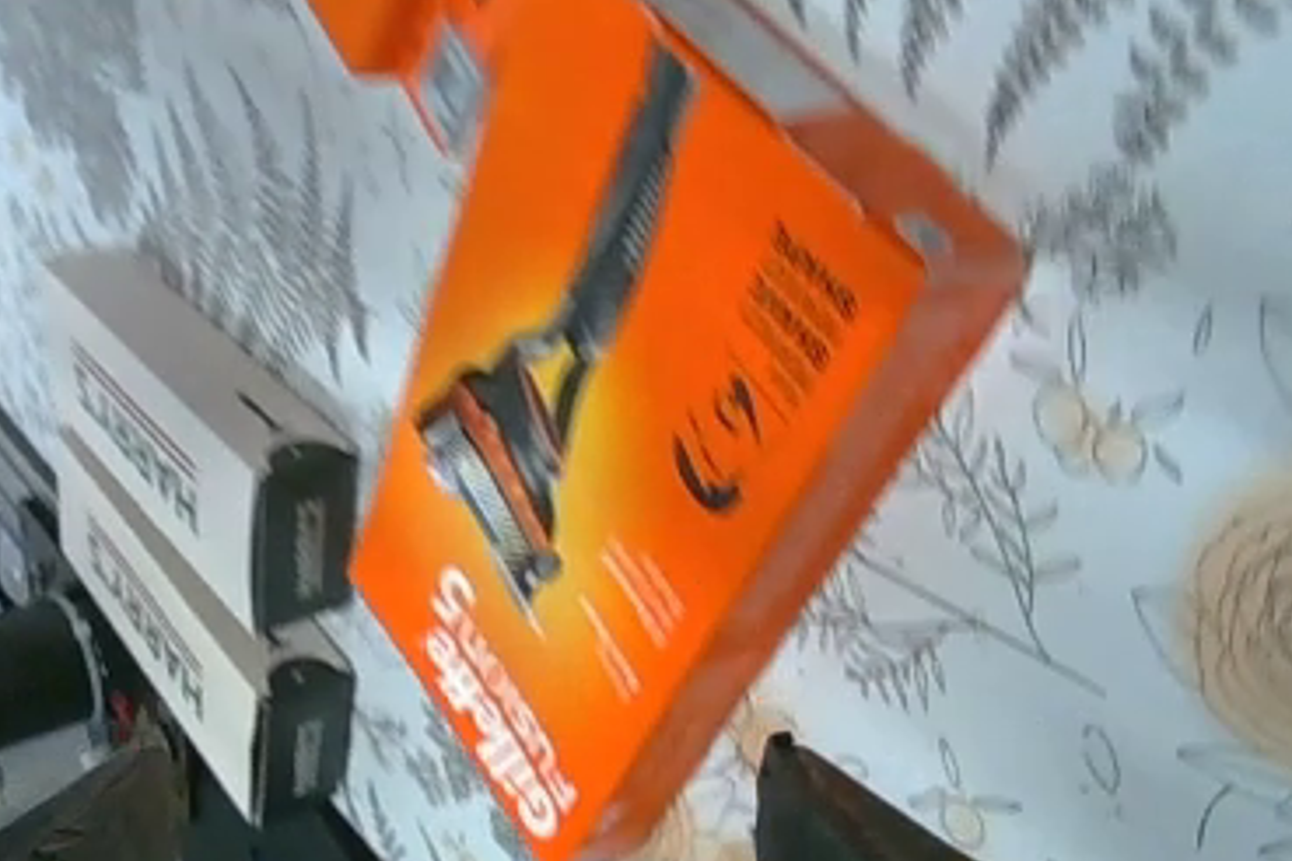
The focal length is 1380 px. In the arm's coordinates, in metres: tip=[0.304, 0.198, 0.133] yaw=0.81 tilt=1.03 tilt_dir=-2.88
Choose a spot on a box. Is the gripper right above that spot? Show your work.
Box: pixel (712, 295)
Spot straight below the gripper: (1083, 557)
Error right in the picture ≈ -0.059 m
Error up in the picture ≈ 0.033 m
Picture right, in the arm's axes = (cos(yaw), sin(yaw)) = (cos(0.81), sin(0.81)) = (0.689, 0.724)
Picture up, in the arm's axes = (-sin(yaw), cos(yaw)) = (-0.724, 0.689)
Move = error right * picture right + error up * picture up = -0.059 * (0.689, 0.724) + 0.033 * (-0.724, 0.689) = (-0.065, -0.020) m
Goal = tip + move = (0.304, 0.198) + (-0.065, -0.020) = (0.239, 0.178) m
Distance to move = sqrt((-0.065)^2 + (-0.020)^2) = 0.068 m
Lined up (within 0.02 m)? 0.068 >= 0.02, so no
